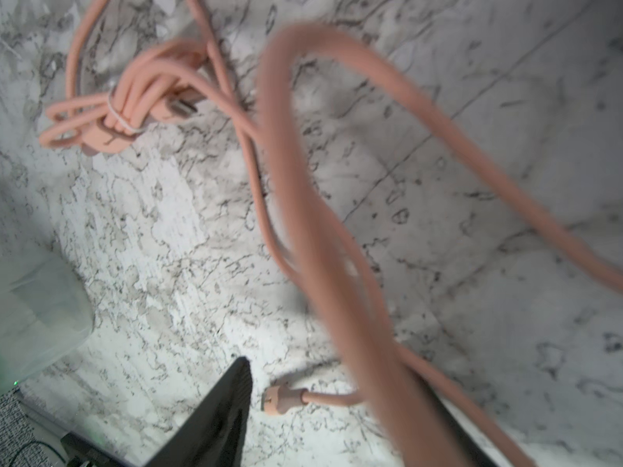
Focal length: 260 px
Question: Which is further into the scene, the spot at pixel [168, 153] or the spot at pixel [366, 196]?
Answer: the spot at pixel [168, 153]

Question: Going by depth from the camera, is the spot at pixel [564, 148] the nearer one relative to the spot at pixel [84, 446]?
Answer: yes

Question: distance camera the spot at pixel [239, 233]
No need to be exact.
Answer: roughly 12 cm

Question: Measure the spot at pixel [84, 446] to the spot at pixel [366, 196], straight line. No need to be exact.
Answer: roughly 48 cm

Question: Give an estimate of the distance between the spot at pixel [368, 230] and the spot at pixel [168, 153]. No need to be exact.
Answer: roughly 10 cm

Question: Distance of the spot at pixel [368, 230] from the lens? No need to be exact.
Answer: roughly 9 cm

